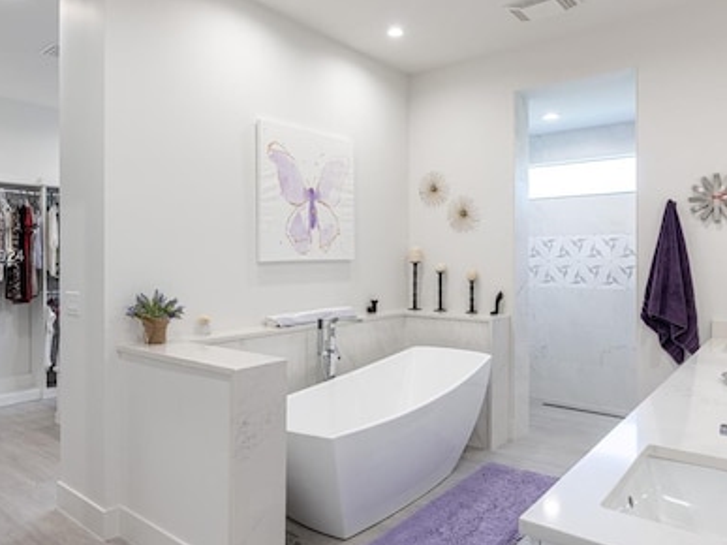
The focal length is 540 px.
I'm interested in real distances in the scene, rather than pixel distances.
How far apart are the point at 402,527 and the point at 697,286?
7.20 ft

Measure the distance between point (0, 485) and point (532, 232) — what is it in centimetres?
459

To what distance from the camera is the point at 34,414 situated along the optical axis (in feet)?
15.5

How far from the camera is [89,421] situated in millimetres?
2683

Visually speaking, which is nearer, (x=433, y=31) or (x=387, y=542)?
(x=387, y=542)

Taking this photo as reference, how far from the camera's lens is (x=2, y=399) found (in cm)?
499

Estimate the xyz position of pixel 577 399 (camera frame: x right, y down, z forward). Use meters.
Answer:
(1.96, 1.15, 4.92)

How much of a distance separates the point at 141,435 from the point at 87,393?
0.38 metres

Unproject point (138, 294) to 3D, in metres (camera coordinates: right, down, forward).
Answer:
(-1.08, 0.10, 2.67)

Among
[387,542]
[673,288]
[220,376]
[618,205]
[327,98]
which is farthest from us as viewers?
[618,205]

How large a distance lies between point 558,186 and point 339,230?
2.61 meters

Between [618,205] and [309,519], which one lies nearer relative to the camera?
[309,519]

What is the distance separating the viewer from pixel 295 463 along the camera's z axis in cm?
249

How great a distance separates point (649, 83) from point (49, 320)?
5.13m

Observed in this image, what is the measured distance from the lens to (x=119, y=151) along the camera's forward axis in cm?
258

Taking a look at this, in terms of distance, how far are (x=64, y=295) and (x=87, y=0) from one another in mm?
1435

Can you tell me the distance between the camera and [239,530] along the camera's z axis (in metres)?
2.11

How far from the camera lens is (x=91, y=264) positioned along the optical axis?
2625 millimetres

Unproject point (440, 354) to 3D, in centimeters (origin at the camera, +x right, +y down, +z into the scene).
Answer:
(54, 57, 380)

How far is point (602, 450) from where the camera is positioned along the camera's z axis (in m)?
1.34

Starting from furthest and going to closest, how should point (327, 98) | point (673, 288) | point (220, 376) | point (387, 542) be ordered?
point (327, 98), point (673, 288), point (387, 542), point (220, 376)

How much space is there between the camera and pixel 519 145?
3.94m

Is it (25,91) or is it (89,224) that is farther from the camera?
(25,91)
